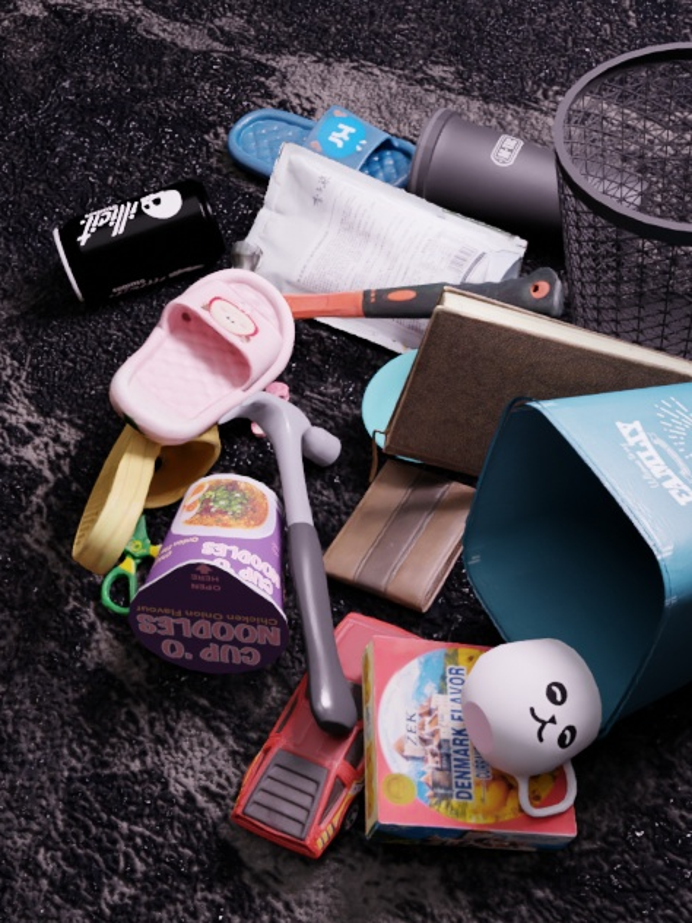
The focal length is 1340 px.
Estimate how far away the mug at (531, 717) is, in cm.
90.5
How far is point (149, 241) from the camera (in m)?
1.23
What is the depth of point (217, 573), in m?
0.98
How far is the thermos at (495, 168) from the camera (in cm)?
123.5
